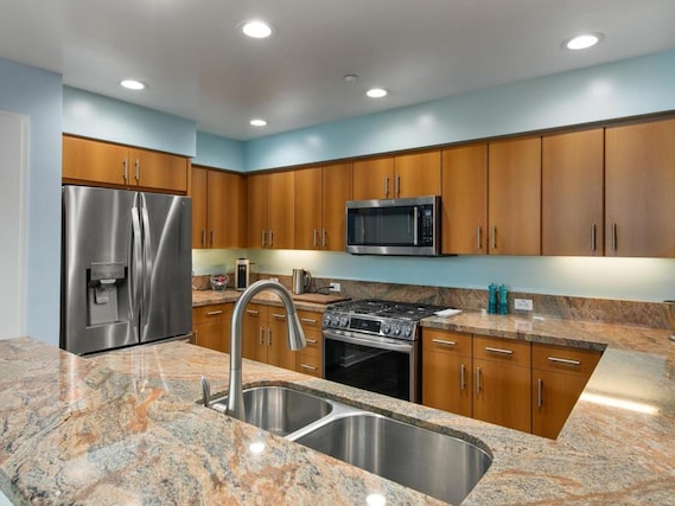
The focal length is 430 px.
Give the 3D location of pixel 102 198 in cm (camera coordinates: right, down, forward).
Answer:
(-163, -38, 293)

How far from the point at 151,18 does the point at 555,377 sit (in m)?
2.84

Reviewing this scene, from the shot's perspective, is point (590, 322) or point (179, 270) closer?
point (590, 322)

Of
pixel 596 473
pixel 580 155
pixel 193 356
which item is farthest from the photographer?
pixel 580 155

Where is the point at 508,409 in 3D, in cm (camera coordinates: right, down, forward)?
(104, 95, 265)

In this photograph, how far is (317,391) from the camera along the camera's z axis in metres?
1.47

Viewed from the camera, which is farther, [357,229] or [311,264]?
[311,264]

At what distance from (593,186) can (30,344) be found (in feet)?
9.99

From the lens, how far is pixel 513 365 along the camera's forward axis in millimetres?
2624

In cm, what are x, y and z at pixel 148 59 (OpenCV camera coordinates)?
(-110, -112, 247)

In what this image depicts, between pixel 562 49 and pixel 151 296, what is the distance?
3093 mm

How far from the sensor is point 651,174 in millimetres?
2493

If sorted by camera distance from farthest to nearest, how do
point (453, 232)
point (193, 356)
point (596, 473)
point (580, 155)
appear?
point (453, 232) → point (580, 155) → point (193, 356) → point (596, 473)

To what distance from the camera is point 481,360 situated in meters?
2.73

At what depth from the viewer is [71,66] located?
2.58 meters

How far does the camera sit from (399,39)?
89.0 inches

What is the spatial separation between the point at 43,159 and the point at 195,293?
192 centimetres

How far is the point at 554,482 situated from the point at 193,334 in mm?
3265

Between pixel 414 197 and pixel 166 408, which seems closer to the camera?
pixel 166 408

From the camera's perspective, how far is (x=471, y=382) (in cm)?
276

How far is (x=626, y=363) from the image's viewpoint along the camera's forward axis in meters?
1.93

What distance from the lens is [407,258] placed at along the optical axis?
3748 mm

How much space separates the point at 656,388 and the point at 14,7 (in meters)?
3.11
